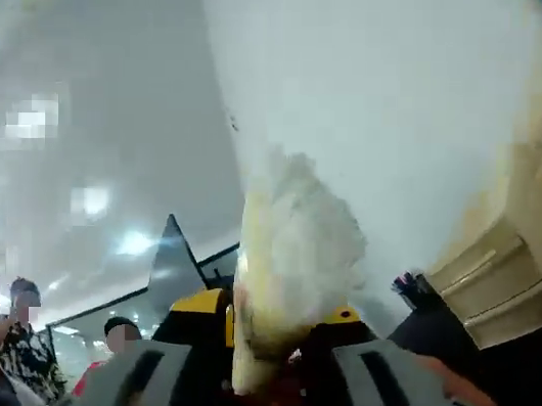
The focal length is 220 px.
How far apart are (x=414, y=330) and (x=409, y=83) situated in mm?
569

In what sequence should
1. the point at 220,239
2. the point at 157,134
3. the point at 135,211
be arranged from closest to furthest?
1. the point at 157,134
2. the point at 135,211
3. the point at 220,239

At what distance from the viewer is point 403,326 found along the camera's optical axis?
0.474 metres

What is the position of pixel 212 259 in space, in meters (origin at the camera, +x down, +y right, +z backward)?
(0.732, -0.754, -2.656)

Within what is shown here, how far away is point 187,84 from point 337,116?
114.9cm

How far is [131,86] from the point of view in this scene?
101.7 cm

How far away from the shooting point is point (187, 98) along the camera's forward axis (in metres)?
1.306

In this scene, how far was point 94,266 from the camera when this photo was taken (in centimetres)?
172.1

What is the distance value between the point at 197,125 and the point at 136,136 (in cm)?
47.8

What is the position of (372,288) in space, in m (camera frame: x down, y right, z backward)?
(0.389, 0.454, -0.837)

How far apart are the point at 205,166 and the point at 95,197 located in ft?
3.327

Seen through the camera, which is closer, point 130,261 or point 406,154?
point 406,154

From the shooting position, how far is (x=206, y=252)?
258.9cm

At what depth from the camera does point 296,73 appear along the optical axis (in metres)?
0.638

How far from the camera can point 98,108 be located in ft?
3.170

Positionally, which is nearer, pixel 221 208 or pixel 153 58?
pixel 153 58

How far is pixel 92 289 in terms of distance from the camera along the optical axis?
189.1 cm
